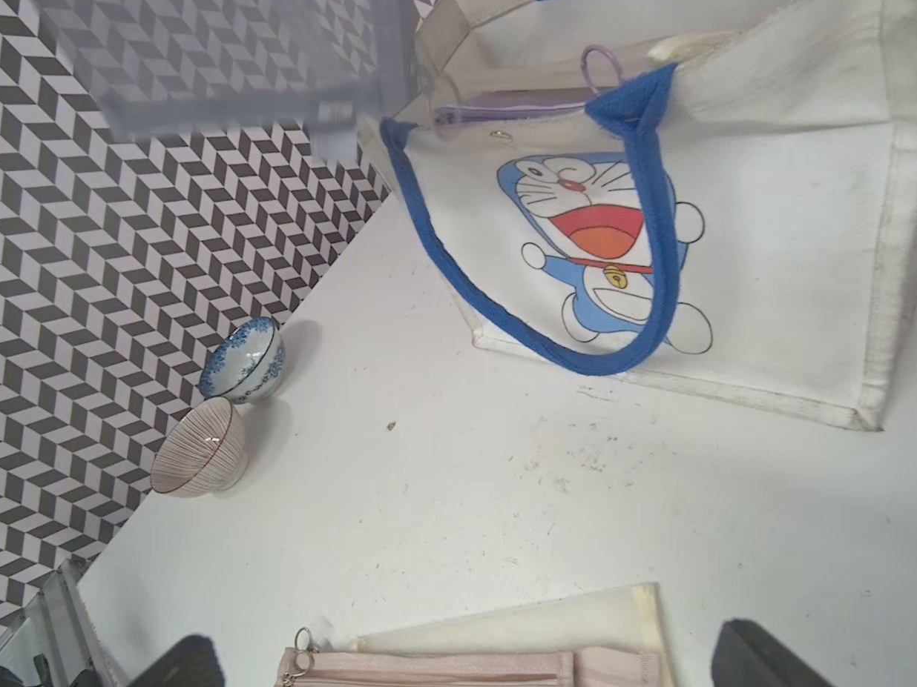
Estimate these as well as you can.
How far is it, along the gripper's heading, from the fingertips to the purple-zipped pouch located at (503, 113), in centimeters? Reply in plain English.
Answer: Counting only the direction the gripper points, the purple-zipped pouch located at (503, 113) is ahead of the jaw tips by 21.5 centimeters.
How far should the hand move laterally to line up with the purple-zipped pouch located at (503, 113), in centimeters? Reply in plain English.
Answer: The arm's lateral step to align the jaws with the purple-zipped pouch located at (503, 113) is 2.8 centimeters to the right.
